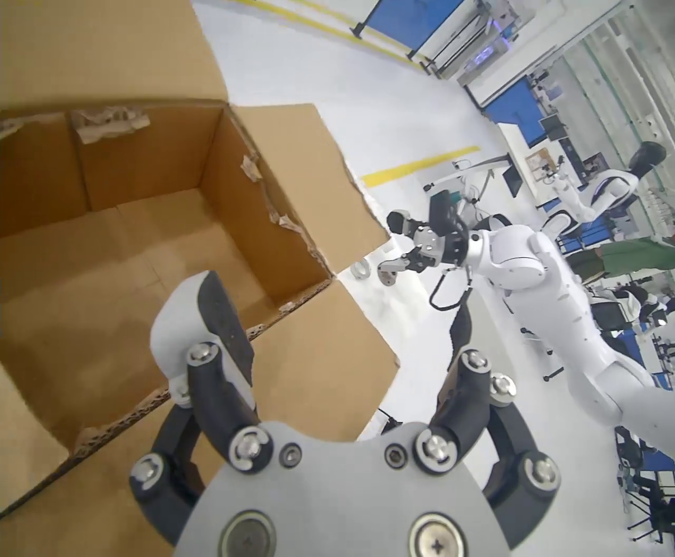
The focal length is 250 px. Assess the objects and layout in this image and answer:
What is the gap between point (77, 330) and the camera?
24.8cm

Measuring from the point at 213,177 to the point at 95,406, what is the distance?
295 millimetres

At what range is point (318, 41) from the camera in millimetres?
2152

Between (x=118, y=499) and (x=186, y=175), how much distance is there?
342 mm

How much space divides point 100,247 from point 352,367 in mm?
322

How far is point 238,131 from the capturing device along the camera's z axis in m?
0.268

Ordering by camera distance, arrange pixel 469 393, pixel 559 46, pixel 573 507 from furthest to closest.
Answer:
1. pixel 559 46
2. pixel 573 507
3. pixel 469 393

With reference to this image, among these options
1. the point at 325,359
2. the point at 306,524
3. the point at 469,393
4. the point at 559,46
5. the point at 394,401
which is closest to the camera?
the point at 306,524

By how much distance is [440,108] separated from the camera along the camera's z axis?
3.566 m

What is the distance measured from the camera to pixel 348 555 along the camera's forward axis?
0.044m

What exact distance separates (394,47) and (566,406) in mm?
4984

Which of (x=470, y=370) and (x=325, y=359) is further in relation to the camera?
(x=325, y=359)

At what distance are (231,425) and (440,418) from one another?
0.189 ft

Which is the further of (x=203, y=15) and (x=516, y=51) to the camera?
(x=516, y=51)

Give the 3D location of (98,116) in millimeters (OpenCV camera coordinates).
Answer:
(-198, -131, 186)

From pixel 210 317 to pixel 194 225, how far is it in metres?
0.327

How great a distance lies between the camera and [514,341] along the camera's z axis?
2621mm

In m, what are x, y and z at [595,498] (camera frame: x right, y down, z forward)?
(3.069, 2.671, 2.604)

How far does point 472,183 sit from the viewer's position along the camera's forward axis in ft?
9.650

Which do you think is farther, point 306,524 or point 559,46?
point 559,46

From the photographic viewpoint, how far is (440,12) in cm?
290.2

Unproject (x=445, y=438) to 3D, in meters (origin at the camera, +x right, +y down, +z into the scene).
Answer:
(0.025, 0.039, 0.060)

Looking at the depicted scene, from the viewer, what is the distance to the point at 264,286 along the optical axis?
38.5cm
